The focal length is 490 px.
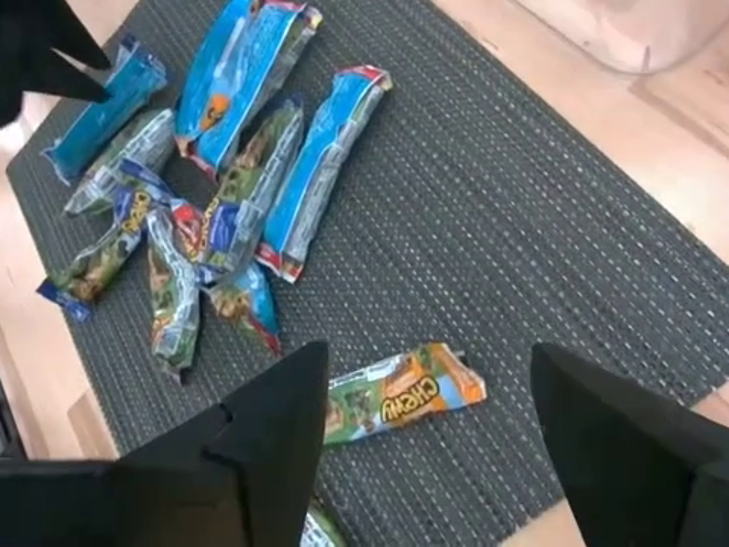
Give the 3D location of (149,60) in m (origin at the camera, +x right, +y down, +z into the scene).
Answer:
(-0.164, -0.163, 0.384)

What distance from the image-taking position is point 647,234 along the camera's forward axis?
0.227 metres

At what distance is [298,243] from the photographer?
30.1 cm

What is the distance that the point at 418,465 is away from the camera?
25.8 centimetres

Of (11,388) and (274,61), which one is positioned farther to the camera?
(11,388)

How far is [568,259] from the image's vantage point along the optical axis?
241mm

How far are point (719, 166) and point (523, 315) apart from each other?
11.2cm

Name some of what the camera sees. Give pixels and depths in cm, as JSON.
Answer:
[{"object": "tan-green bar", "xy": [398, 392], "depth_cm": 24.7}]

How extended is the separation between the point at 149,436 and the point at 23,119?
34.2 centimetres

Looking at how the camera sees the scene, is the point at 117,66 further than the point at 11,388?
No

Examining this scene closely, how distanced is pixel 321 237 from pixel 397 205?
2.07 inches

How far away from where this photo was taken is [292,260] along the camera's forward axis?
1.004ft

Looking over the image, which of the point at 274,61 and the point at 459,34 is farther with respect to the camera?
the point at 274,61

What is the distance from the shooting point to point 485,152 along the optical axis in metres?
0.270

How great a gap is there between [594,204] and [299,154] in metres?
0.171

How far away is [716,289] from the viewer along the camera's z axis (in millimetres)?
211

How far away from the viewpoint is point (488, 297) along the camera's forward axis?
25.6cm

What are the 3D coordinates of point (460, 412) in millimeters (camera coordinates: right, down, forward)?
(50, 72, 253)
